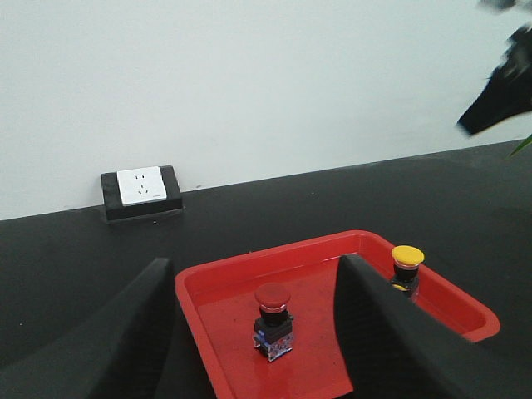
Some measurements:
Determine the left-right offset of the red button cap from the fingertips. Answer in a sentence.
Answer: To line the gripper up with the red button cap, it needs to move 0.8 in to the right.
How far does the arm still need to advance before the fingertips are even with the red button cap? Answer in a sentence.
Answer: Along the gripper's pointing direction, the red button cap lies ahead of the fingertips by 10.3 in.
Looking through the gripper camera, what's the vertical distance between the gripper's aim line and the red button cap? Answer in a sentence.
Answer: In the wrist camera image, the vertical offset of the red button cap from the gripper's pointing line is 8.0 in down.
